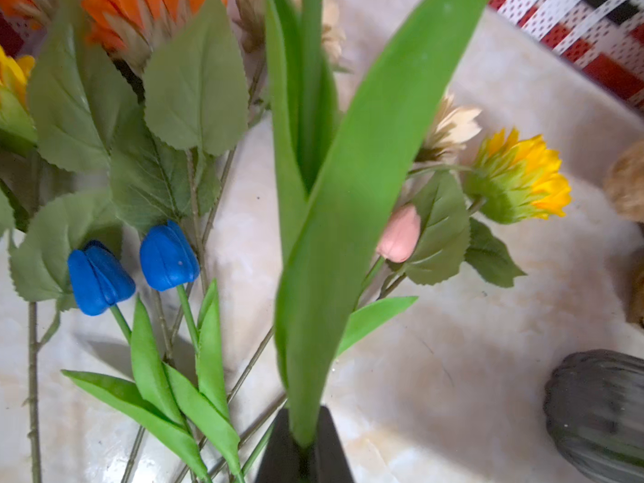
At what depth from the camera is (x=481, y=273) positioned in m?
0.257

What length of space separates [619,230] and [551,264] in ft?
0.309

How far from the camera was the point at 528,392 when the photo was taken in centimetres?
29.1

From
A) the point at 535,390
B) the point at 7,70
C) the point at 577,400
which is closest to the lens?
the point at 7,70

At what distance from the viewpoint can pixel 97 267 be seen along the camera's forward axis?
0.180 meters

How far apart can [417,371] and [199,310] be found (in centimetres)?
18.8

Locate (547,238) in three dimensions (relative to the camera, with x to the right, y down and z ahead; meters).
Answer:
(0.219, -0.002, 0.319)

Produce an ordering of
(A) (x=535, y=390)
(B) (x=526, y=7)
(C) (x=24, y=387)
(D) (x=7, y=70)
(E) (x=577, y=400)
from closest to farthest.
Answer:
(D) (x=7, y=70) < (C) (x=24, y=387) < (E) (x=577, y=400) < (A) (x=535, y=390) < (B) (x=526, y=7)

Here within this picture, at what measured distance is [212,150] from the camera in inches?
8.60

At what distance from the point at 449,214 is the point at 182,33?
220mm

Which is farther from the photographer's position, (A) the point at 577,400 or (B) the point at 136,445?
(A) the point at 577,400

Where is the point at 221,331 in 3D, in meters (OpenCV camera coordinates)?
(-0.078, 0.066, 0.232)

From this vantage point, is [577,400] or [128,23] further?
[577,400]

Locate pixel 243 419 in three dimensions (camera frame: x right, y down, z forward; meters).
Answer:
(-0.060, 0.127, 0.228)

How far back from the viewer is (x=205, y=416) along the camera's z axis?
200 mm

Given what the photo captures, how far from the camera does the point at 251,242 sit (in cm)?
24.6

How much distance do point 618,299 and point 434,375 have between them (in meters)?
0.215

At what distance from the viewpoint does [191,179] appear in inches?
8.29

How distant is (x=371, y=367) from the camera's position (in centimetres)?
25.8

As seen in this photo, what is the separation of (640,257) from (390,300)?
305 millimetres

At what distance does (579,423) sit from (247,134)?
349 millimetres

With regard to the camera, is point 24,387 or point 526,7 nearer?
point 24,387

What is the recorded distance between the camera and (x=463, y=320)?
285 mm
